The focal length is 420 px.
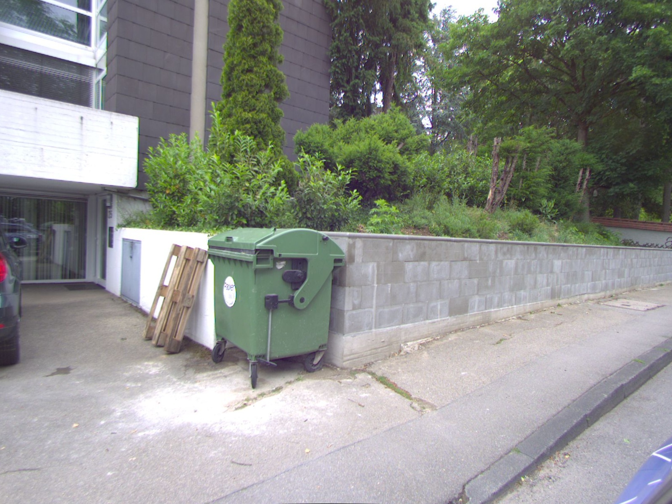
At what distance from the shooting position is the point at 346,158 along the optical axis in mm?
7486

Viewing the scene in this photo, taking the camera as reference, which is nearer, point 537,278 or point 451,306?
point 451,306

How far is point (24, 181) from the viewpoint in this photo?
25.7 ft

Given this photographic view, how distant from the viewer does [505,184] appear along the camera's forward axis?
45.4 feet

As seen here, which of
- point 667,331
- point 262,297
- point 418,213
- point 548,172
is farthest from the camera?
point 548,172

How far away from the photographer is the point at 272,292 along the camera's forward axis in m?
3.79

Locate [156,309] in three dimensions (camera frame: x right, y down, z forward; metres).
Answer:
(-2.28, 0.70, 5.26)

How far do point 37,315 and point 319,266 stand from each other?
201 inches

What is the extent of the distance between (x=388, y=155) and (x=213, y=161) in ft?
10.6

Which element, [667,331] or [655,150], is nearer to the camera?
[667,331]

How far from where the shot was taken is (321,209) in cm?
619

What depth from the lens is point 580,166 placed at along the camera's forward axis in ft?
51.5

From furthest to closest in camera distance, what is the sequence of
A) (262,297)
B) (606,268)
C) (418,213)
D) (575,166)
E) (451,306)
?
(575,166), (606,268), (418,213), (451,306), (262,297)

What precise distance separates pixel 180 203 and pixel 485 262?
4.84m

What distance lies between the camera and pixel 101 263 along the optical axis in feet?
32.1

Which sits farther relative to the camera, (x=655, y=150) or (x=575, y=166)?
(x=655, y=150)

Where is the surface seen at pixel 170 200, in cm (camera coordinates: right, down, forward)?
(-287, -86, 718)

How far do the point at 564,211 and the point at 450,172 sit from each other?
5.39m

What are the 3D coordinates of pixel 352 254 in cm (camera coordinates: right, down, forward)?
(18, 3, 446)

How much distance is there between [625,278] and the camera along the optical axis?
11122mm

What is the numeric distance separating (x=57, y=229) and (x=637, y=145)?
817 inches

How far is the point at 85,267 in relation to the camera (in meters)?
10.2

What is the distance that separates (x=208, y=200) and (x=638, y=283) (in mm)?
12310
